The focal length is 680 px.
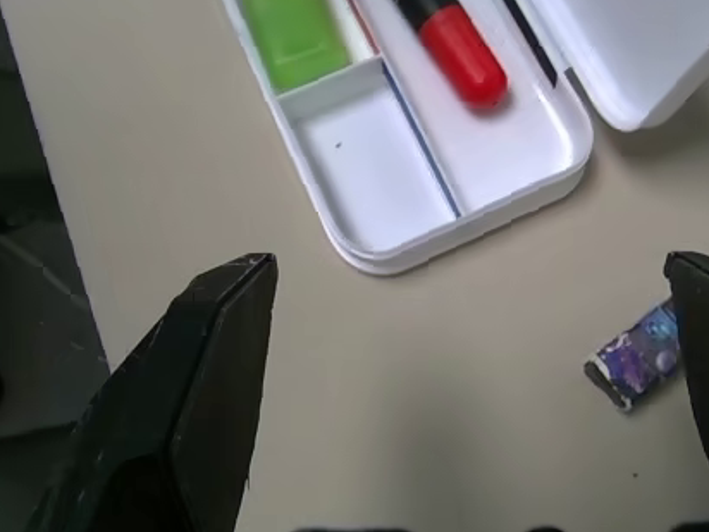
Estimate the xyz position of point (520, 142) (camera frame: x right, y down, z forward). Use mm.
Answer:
(52, -39, 209)

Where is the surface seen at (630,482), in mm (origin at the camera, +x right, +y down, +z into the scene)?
(77, 60, 184)

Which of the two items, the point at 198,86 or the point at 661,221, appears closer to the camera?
the point at 661,221

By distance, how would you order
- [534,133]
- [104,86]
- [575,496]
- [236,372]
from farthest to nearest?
[104,86]
[534,133]
[575,496]
[236,372]

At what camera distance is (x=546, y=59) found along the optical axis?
0.681ft

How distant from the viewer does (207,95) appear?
22.9 cm

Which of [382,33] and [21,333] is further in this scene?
[21,333]

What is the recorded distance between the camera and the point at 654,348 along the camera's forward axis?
0.594 ft

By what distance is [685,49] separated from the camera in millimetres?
160

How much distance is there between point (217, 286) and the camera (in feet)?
0.347

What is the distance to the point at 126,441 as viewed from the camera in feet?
0.254

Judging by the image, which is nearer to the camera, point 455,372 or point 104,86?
point 455,372

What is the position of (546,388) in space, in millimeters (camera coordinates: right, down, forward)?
(55, 35, 193)

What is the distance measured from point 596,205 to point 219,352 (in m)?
0.148

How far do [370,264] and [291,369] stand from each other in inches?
1.52

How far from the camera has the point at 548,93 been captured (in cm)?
21.1

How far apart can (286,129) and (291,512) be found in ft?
0.374

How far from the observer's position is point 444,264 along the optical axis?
207 mm

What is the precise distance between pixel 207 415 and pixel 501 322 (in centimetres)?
12.7

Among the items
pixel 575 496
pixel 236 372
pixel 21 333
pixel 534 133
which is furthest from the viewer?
pixel 21 333

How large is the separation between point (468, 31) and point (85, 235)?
0.449 ft

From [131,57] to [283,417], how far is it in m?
0.132

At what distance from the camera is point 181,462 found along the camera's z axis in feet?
0.261
